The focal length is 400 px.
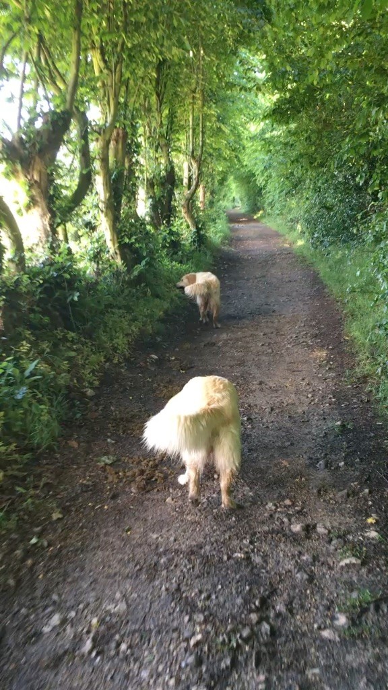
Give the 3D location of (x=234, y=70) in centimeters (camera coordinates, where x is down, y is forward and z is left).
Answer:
(-778, 1123, -116)

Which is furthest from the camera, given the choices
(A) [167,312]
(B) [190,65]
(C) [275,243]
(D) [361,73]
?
(C) [275,243]

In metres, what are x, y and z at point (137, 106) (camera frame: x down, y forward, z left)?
(-5.74, 9.55, 1.36)

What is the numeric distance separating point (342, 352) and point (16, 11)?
6.23 meters

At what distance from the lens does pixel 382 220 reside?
5363 mm

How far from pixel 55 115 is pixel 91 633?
20.3 ft

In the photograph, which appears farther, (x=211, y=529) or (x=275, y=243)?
(x=275, y=243)

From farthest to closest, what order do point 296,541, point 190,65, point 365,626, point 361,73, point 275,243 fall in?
1. point 275,243
2. point 190,65
3. point 361,73
4. point 296,541
5. point 365,626

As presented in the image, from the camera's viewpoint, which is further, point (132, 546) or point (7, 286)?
point (7, 286)

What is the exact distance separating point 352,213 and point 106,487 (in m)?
9.21

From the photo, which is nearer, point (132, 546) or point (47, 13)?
point (132, 546)

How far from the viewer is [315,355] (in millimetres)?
6059

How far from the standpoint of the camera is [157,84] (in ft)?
33.0

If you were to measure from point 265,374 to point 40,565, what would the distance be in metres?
3.79

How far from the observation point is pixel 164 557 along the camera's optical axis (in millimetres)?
2686

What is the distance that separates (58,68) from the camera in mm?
6215

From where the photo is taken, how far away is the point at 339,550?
8.72 ft

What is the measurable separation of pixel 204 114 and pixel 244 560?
13258 mm

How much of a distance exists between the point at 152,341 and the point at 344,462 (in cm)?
406

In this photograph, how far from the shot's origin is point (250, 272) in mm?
12812

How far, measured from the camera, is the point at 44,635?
85.8 inches

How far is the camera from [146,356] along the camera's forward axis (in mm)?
6305

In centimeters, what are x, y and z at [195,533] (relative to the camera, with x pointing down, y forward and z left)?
(138, 290, -1)
